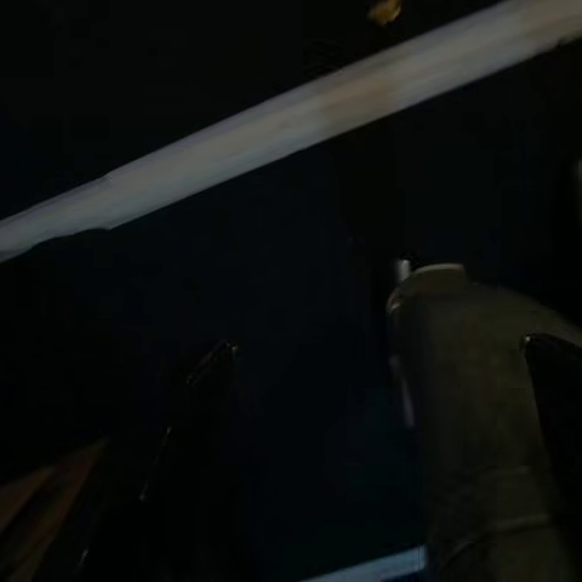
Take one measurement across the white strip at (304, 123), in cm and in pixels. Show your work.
Physical size ≈ 6.3 cm
Edge pixels: (292, 91), (313, 144)
Size in the image = √((313 - 292)² + (144 - 91)²) = 57 px
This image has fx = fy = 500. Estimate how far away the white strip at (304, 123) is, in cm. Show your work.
Distance from the camera = focal length × physical size / size in the image = 500 × 6.3 / 57 = 55.3 cm
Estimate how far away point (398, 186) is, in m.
0.600
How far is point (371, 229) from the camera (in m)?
0.613
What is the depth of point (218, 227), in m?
0.601
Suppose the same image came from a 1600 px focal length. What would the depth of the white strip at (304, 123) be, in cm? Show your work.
Distance from the camera = focal length × physical size / size in the image = 1600 × 6.3 / 57 = 176.8 cm
